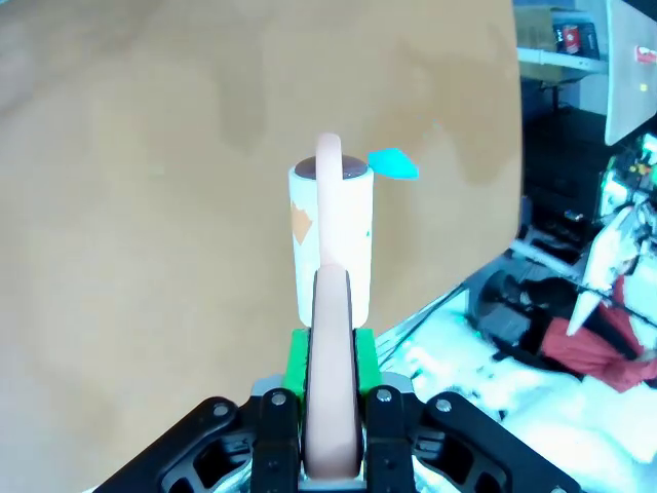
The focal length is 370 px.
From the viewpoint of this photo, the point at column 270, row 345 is 48.5 cm away.
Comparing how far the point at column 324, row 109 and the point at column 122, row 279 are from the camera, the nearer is the point at column 122, row 279.
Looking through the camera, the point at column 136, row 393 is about 40.0 cm away.
